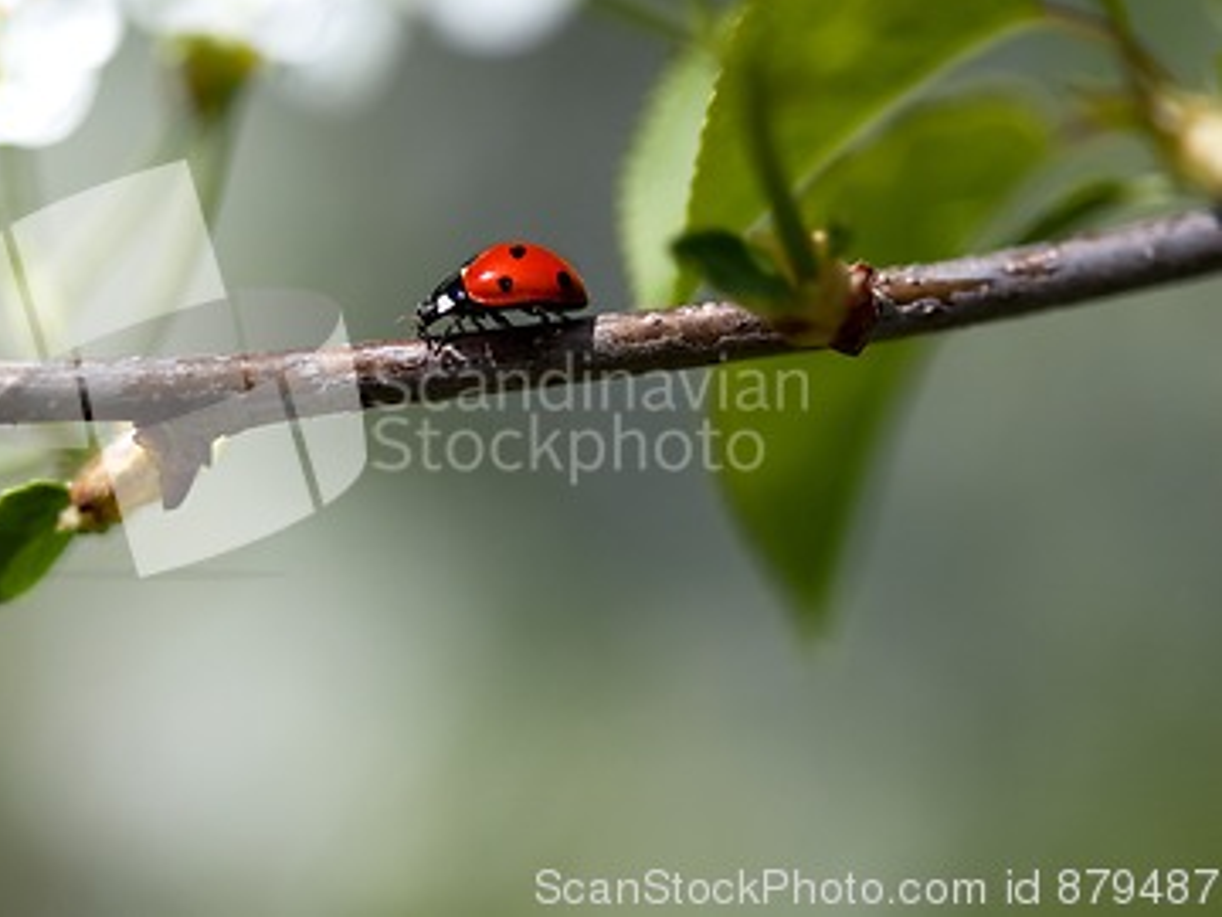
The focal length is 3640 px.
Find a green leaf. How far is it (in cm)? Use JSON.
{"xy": [863, 395], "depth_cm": 19.5}
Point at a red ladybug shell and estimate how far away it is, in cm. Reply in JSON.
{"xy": [524, 280], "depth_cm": 16.6}
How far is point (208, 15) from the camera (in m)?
0.21
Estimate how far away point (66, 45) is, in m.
0.18
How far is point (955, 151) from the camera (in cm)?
18.6
